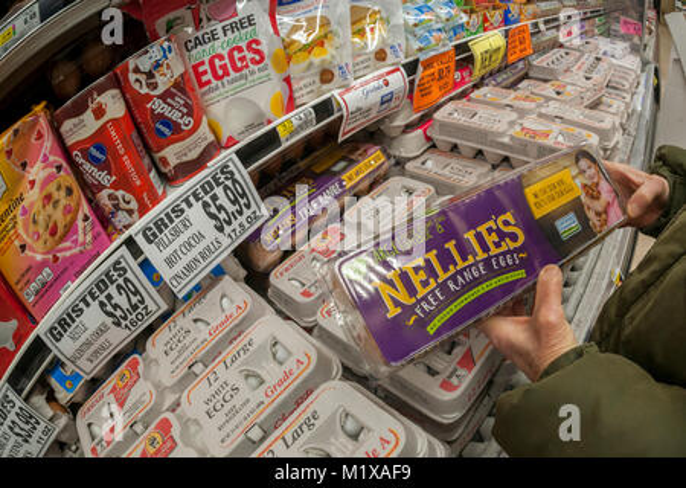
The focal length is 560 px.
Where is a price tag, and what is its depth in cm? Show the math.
Pixel: (201, 224)
Edges: (159, 270), (247, 174)
Apparent size = √((247 − 159)² + (270 − 174)²) = 130 px
Actual size ≈ 14.0 cm
Depth = focal length × actual size / apparent size = 560 × 14.0 / 130 = 60.3 cm
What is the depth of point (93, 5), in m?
0.53
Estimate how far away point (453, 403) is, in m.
0.59
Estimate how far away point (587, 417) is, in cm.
44.3
